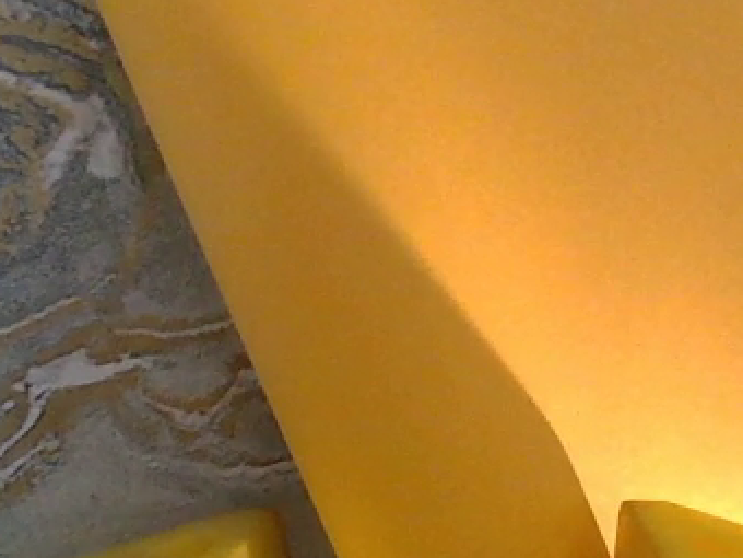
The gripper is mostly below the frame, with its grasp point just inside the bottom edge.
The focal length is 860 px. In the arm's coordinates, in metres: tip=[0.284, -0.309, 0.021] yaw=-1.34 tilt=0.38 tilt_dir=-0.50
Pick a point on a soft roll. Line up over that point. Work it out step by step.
Soft roll: pixel (466, 513)
Going straight down, the gripper lands at: (444, 551)
Error right in the picture ≈ 0.002 m
Error up in the picture ≈ 0.006 m
Picture right, in the arm's axes = (cos(yaw), sin(yaw)) = (cos(-1.34), sin(-1.34)) = (0.229, -0.973)
Picture up, in the arm's axes = (-sin(yaw), cos(yaw)) = (0.973, 0.229)
Move = error right * picture right + error up * picture up = 0.002 * (0.229, -0.973) + 0.006 * (0.973, 0.229) = (0.006, -0.001) m
Target = tip + move = (0.284, -0.309) + (0.006, -0.001) = (0.290, -0.310) m
Distance to move = sqrt(0.006^2 + (-0.001)^2) = 0.006 m
Lined up to begin with (within 0.02 m)? 0.006 < 0.02, so yes
